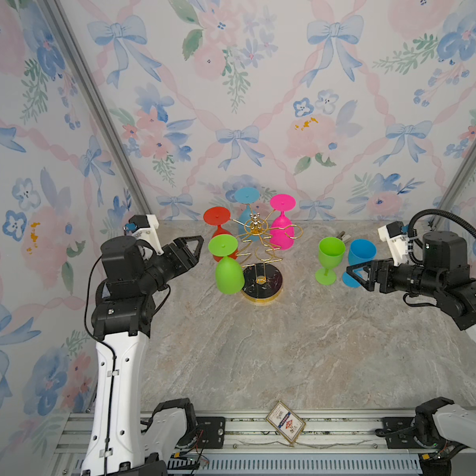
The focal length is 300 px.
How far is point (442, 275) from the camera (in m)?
0.515
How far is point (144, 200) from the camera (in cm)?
115.9
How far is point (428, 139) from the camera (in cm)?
98.9
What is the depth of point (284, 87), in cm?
87.2
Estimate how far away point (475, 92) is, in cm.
86.5
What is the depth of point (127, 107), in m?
0.907
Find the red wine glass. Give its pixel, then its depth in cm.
(218, 216), 82.7 cm
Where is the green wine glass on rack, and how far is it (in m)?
(229, 275), 0.818 m
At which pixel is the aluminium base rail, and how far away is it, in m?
(334, 444), 0.744 m
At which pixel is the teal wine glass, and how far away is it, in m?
(246, 196), 0.881 m
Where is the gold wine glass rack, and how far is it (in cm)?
(262, 280), 102.4 cm
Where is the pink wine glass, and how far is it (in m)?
(283, 228), 0.807 m
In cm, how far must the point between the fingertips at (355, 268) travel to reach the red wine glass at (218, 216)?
39.7
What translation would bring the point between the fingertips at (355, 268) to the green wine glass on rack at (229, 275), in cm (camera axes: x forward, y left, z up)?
12.3, 31.5, -2.6
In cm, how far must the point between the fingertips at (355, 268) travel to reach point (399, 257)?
10.9
